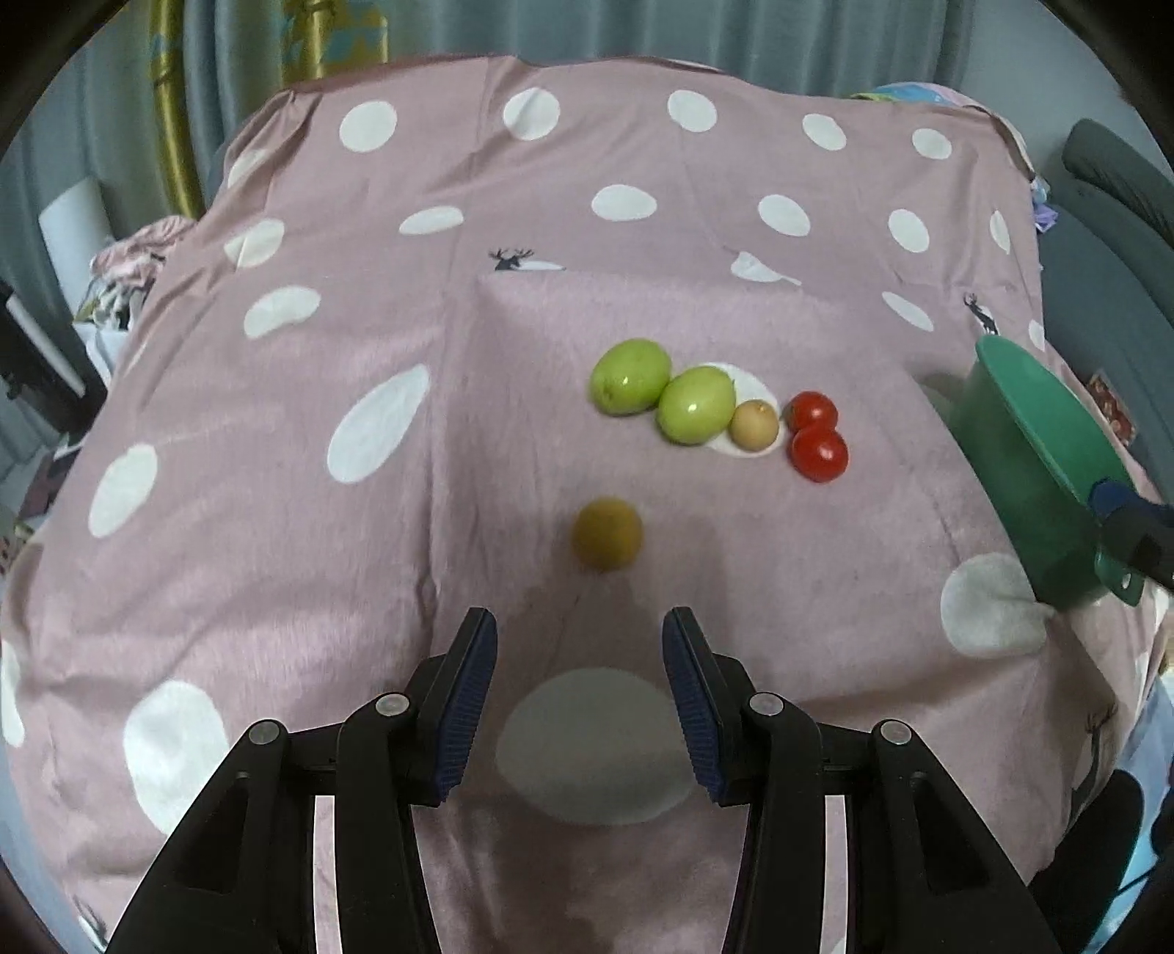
[request] Passing an item from the spot of the small yellow fruit seen at <609, 528> to the spot of the dark red tomato seen at <808, 409>, which image direction does it move: right or left?
[1] left
[2] right
[reply] 2
[request] Seen through the back of a slide of this image, which side holds the dark red tomato seen at <808, 409>, left or right?
[1] right
[2] left
[reply] 2
